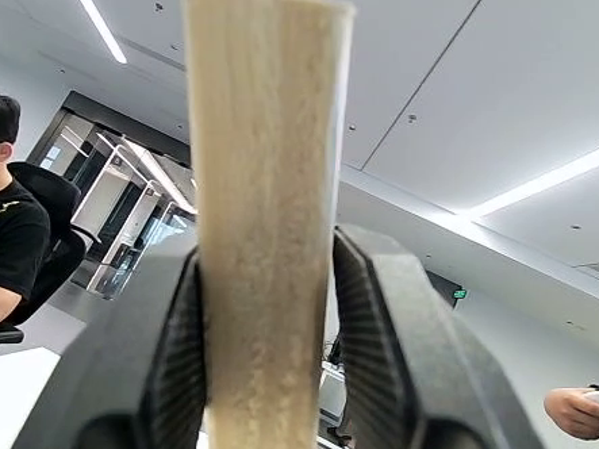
Question: Distance between the spot at pixel column 280, row 91 and the spot at pixel column 313, row 84 please
Use inches.
Answer: 0.2

Question: How far off is the spot at pixel column 280, row 91 from whoever took this picture? Use inches.
Answer: 2.6

Question: I want to know how far the spot at pixel column 156, row 279 is from the camera. Use inches.
Answer: 2.8

Question: Give the depth of the spot at pixel column 219, row 295 relative to the camera. Use inches.
Answer: 3.0

Question: At what distance from the camera does the spot at pixel column 311, row 379 appear? Use inches.
Answer: 3.3

Question: How far do you reckon the spot at pixel column 219, row 295 is from the spot at pixel column 311, row 379? Use inches.
Answer: 1.1

